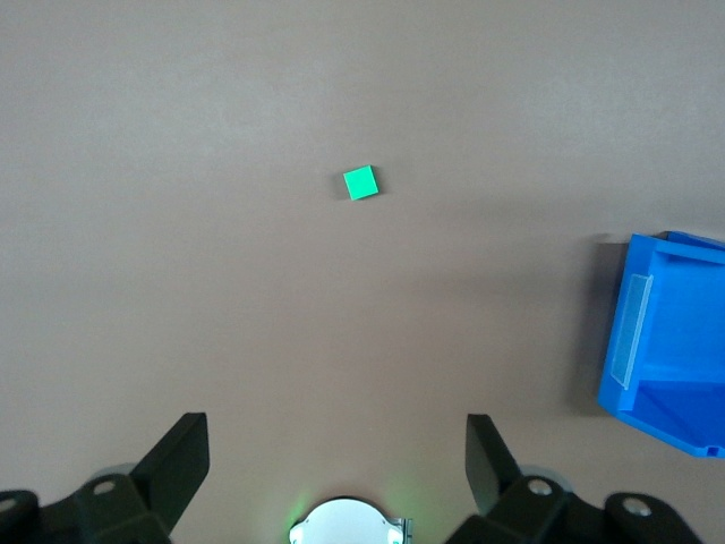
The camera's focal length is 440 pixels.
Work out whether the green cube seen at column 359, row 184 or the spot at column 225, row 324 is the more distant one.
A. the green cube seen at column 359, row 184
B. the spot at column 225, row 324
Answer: B
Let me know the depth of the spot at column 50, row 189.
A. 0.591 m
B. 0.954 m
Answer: A
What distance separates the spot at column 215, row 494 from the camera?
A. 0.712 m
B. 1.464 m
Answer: A
